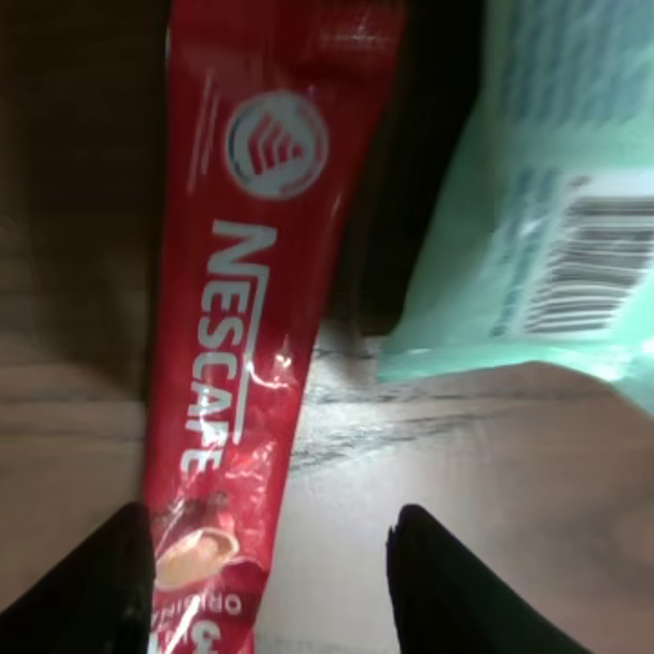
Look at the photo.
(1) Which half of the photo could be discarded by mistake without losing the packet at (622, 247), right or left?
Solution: left
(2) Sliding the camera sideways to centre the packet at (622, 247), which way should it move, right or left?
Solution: right
